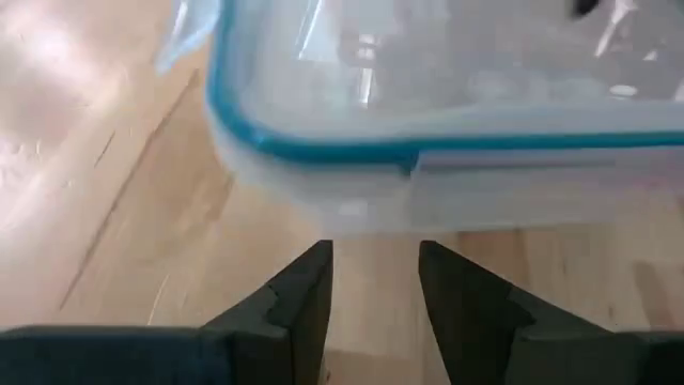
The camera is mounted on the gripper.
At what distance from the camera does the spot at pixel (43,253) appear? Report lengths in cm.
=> 13.3 cm
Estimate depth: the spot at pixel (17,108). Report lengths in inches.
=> 6.7 in
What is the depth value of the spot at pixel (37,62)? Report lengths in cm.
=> 18.9 cm
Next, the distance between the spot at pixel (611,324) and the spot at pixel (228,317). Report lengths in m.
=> 0.146 m
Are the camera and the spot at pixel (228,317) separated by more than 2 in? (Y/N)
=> Y
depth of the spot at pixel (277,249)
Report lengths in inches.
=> 5.5 in
